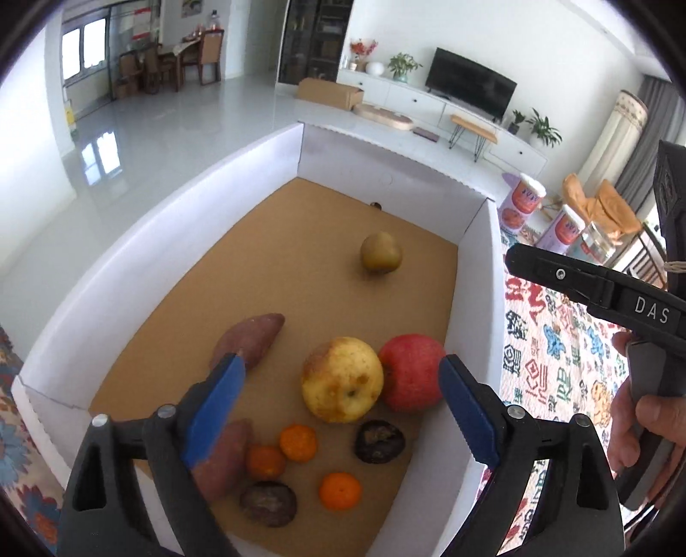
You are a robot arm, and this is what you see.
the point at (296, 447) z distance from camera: 17 centimetres
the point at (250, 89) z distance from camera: 254 centimetres
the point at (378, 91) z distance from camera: 222 centimetres
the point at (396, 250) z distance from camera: 29 centimetres
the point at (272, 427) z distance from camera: 20 centimetres
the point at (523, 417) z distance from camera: 6 centimetres
